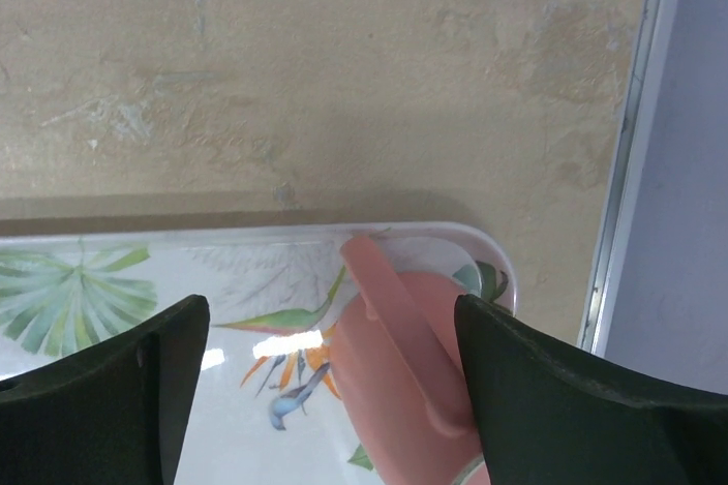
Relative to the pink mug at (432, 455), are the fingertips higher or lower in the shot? In the shot, the fingertips appear higher than the pink mug at (432, 455).
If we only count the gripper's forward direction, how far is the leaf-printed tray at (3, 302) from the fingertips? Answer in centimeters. Something like 2.2 cm.
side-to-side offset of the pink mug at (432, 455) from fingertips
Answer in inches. Roughly 1.2 in right for the pink mug at (432, 455).
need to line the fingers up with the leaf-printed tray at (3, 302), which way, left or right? It's left for the leaf-printed tray at (3, 302).
